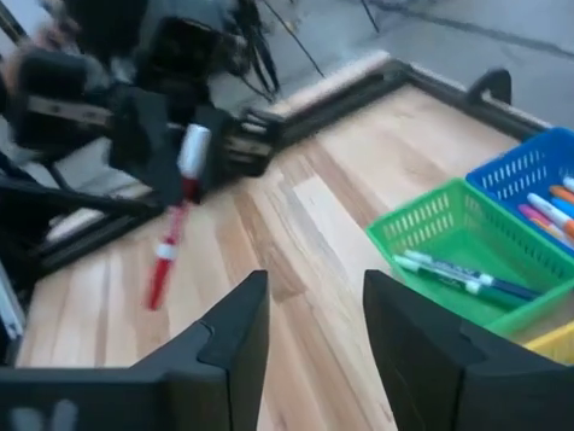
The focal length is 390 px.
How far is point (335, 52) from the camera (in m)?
2.952
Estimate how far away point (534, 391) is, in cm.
4.4
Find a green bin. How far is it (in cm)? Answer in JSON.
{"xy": [450, 225], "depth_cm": 40.9}
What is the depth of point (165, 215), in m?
0.655
